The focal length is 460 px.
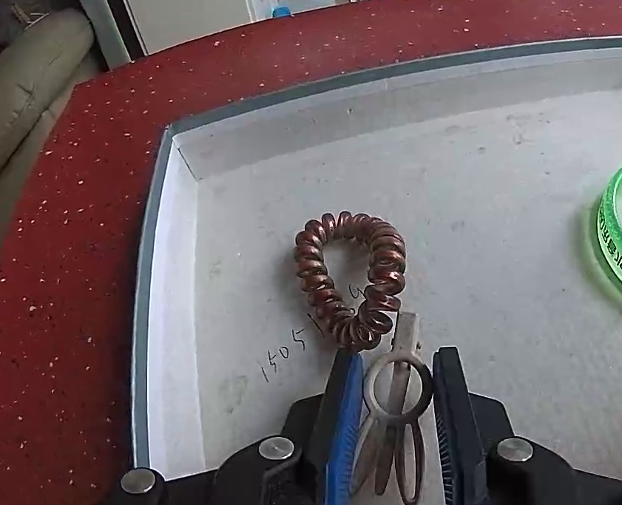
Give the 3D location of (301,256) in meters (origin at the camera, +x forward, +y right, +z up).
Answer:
(0.164, -0.003, -0.001)

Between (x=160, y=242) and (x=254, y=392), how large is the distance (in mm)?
65

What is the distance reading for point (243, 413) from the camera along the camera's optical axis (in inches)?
5.76

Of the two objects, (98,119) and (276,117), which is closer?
(276,117)

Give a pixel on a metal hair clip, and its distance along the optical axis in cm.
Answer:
(396, 390), 12.6 cm

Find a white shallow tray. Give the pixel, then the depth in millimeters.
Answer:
[396, 109], 206 millimeters

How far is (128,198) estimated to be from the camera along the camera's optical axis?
238 mm

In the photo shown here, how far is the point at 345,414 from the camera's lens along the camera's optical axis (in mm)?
93

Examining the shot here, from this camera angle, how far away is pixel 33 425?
0.167 metres

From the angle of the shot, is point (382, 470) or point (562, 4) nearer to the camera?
point (382, 470)

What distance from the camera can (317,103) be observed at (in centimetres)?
20.0

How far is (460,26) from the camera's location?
27.7 cm

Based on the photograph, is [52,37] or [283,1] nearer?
[52,37]

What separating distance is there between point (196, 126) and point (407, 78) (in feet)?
0.326

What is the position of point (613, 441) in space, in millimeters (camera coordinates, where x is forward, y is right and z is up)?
(108, 89, -60)

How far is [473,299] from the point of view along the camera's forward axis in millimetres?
150

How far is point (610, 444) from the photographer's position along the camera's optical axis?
108mm

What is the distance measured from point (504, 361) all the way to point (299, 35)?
0.885ft

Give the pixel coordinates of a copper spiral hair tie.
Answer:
(350, 270)

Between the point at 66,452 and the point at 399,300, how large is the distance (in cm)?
14.9
